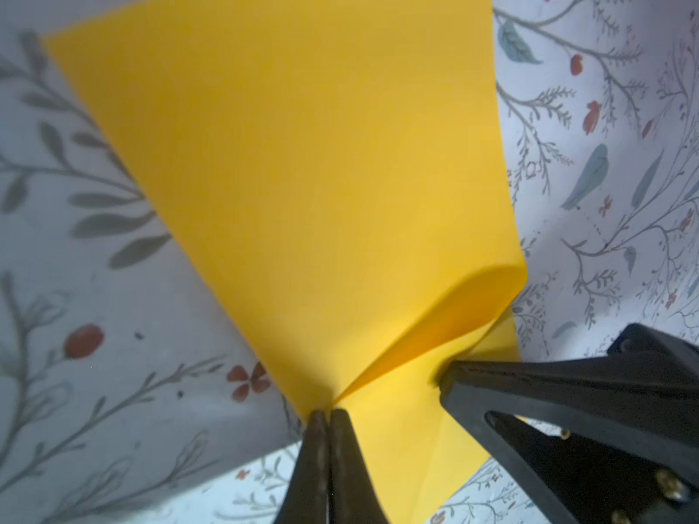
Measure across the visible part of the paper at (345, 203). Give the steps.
Real size ~ 9.8 cm
Endpoints: (215, 293), (496, 101)
Size in the image = sqrt((496 - 215)**2 + (293 - 101)**2) = 340 px
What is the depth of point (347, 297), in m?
0.086
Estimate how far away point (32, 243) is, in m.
0.053
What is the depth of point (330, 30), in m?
0.064
